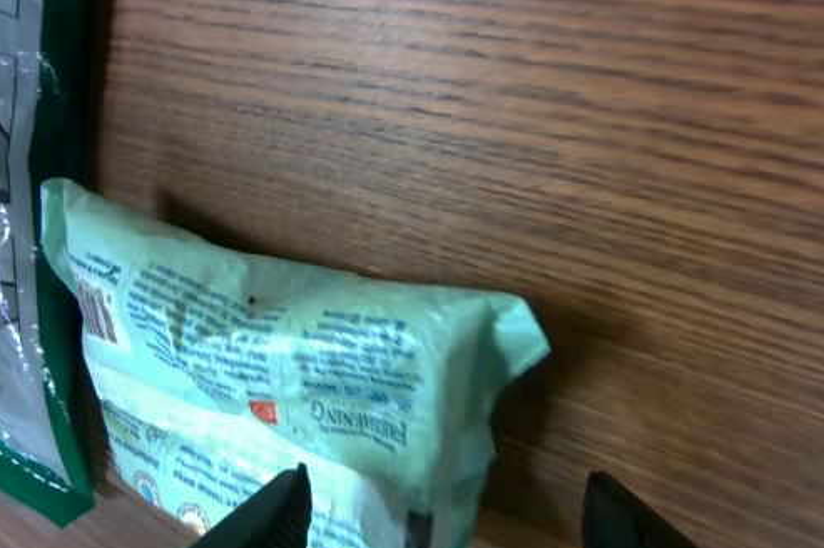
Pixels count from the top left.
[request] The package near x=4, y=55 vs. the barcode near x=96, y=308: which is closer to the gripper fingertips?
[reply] the barcode
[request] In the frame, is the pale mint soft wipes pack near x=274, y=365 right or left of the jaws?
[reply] left
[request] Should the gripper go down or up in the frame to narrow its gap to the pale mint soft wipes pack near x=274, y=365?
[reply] up
